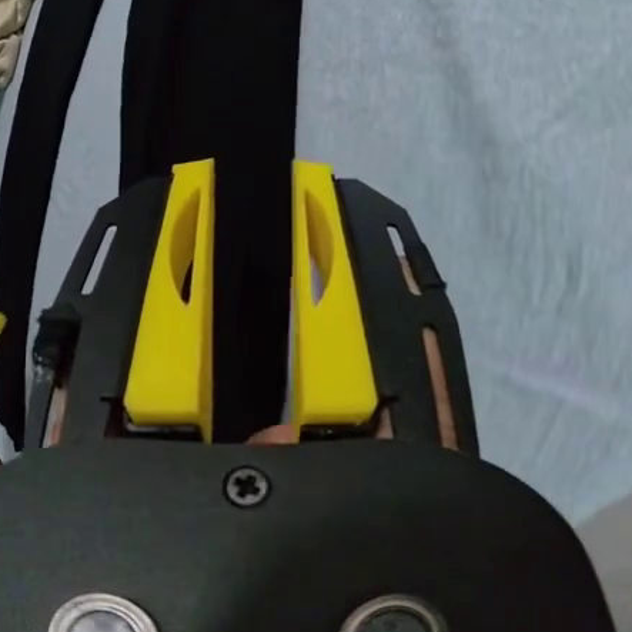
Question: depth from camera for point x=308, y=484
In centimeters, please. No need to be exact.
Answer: 6 cm, roughly.

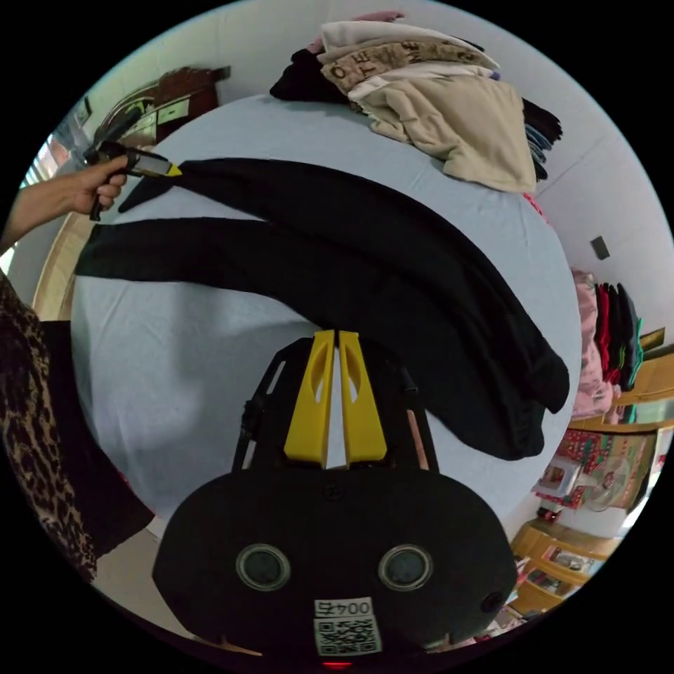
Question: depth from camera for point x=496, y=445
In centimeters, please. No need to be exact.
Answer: 21 cm, roughly.

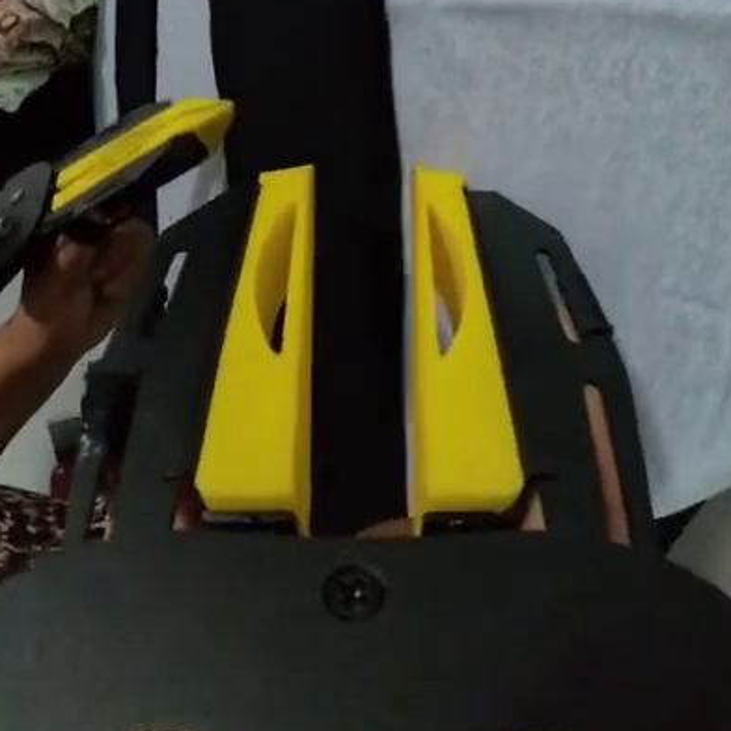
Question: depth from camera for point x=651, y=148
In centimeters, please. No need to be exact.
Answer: 12 cm, roughly.

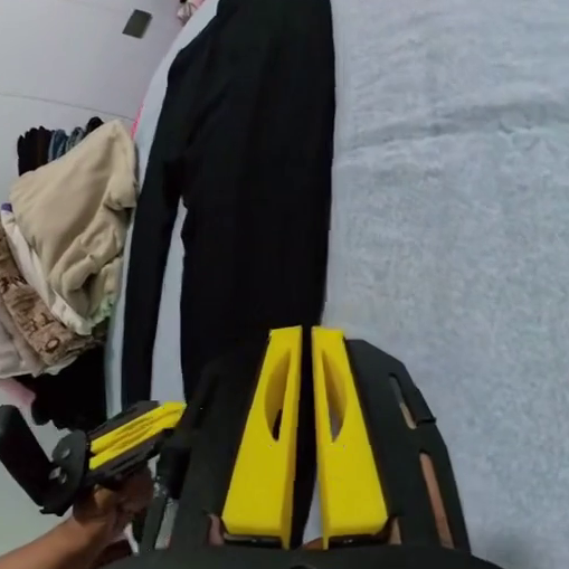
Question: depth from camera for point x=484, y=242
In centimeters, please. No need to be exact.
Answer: 13 cm, roughly.

